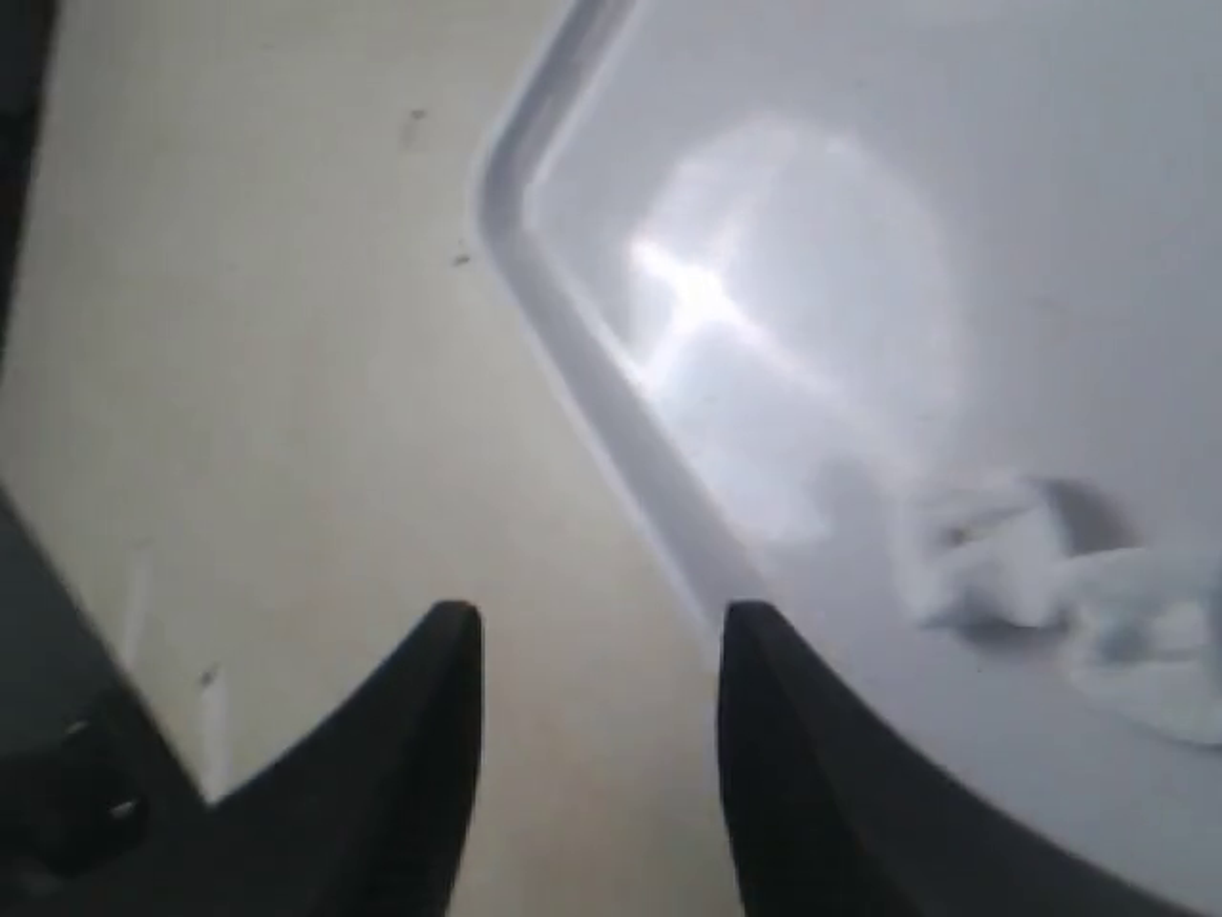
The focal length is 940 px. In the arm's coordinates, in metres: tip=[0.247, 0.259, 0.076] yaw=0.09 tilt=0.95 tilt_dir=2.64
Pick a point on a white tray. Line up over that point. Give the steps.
White tray: at (829, 253)
Spot straight below the gripper: (940, 629)
Error right in the image ≈ -0.022 m
Error up in the image ≈ 0.076 m
Image right, in the arm's axes = (cos(yaw), sin(yaw)) = (cos(0.09), sin(0.09)) = (0.996, 0.090)
Image up, in the arm's axes = (-sin(yaw), cos(yaw)) = (-0.090, 0.996)
Move = error right × image right + error up × image up = -0.022 × (0.996, 0.090) + 0.076 × (-0.090, 0.996) = (-0.029, 0.074) m
Target = tip + move = (0.247, 0.259) + (-0.029, 0.074) = (0.218, 0.333) m
Length of the move = √((-0.029)² + 0.074²) = 0.079 m
Lined up before moving (within 0.02 m)? 0.079 ≥ 0.02, so no
